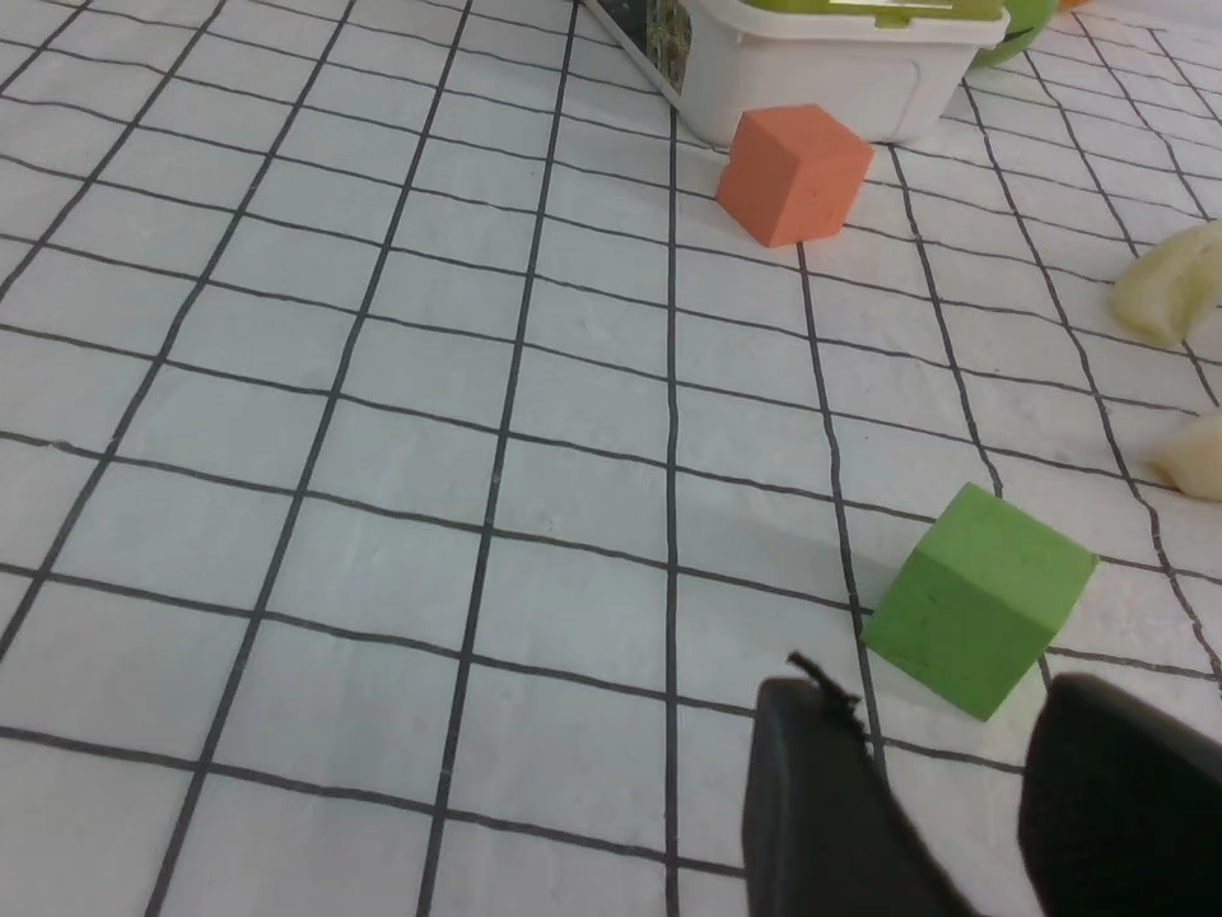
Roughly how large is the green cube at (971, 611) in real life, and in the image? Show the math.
Physical span ~ 4.7 cm
Opposite edges: (924, 684), (1033, 518)
Span in the image = sqrt((1033 - 924)**2 + (684 - 518)**2) = 199 px
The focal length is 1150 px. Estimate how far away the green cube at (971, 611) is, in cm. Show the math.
Distance from the camera = focal length * physical span / span in the image = 1150 * 4.7 / 199 = 27.2 cm
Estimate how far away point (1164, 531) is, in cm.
34.4
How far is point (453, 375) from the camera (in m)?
0.34
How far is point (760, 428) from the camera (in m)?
0.35
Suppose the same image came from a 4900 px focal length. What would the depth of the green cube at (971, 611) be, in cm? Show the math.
Distance from the camera = focal length * physical span / span in the image = 4900 * 4.7 / 199 = 115.7 cm
